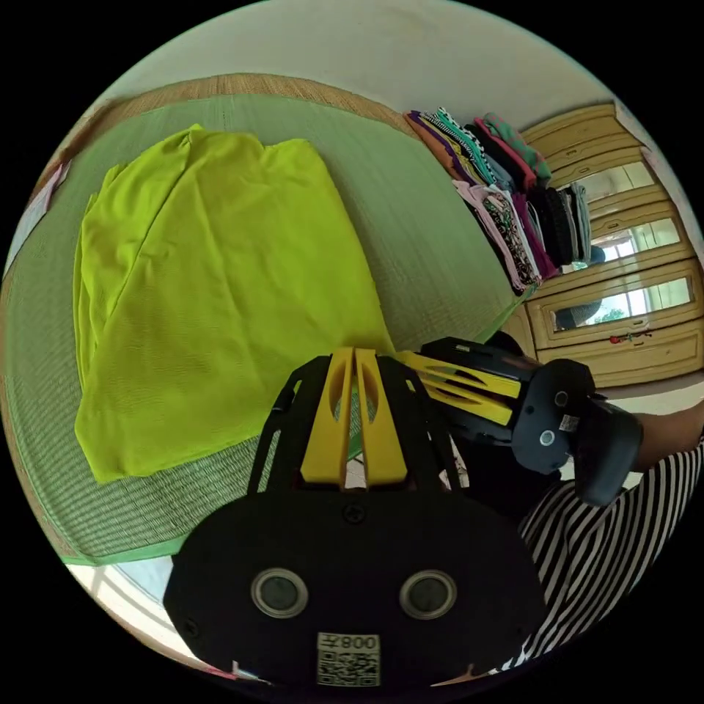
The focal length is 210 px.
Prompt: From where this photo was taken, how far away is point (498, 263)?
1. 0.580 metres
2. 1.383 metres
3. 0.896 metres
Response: 1

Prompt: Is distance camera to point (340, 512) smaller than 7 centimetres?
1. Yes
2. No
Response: 1

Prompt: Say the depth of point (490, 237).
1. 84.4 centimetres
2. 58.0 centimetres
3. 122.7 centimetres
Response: 2

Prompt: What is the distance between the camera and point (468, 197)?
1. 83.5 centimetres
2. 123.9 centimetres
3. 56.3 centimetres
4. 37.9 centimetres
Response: 3

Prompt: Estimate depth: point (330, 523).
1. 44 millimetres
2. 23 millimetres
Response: 1

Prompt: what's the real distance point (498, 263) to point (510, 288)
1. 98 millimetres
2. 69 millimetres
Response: 1

